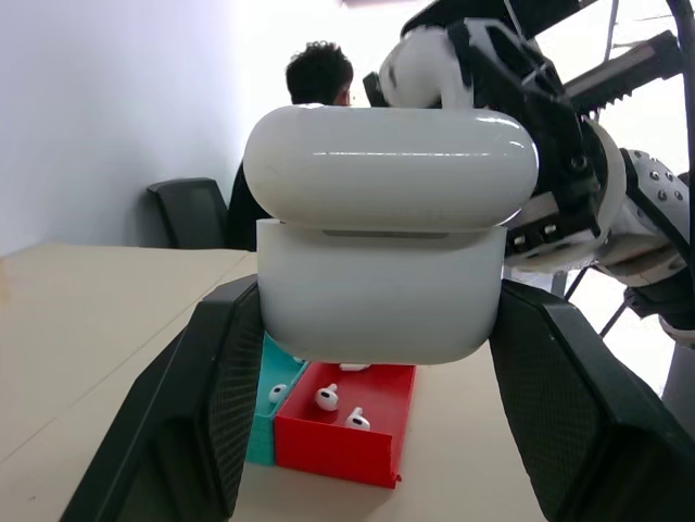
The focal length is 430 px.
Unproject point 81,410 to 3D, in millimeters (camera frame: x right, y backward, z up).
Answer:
(-212, -341, -119)

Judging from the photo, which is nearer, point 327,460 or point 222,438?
point 222,438

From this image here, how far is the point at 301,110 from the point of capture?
0.256ft

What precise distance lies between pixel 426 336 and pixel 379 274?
0.02 m

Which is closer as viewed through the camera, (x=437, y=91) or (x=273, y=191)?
(x=273, y=191)

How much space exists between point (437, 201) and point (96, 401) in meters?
0.38

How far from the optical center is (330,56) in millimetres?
1064

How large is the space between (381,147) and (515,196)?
25 mm

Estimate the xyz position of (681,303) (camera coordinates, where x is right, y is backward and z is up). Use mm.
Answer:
(200, -253, -25)

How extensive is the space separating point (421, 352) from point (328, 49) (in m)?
1.12

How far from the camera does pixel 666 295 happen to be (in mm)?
252

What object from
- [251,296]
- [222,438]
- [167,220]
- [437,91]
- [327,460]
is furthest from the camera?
[167,220]

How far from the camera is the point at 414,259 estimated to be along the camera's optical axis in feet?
0.27

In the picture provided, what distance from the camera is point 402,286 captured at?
83mm

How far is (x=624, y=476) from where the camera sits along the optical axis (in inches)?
2.37

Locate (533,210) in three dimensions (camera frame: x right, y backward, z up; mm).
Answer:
(62, -141, 17)

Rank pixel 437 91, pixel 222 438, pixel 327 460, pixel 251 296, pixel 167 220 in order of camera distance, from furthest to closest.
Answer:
pixel 167 220 > pixel 327 460 > pixel 437 91 > pixel 251 296 > pixel 222 438

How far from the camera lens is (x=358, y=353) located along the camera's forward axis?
0.09 metres

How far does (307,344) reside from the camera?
89mm

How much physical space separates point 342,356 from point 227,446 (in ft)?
0.10

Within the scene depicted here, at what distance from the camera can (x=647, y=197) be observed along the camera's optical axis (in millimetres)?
206

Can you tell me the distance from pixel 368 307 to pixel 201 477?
0.04 metres

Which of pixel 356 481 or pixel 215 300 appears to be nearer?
pixel 215 300
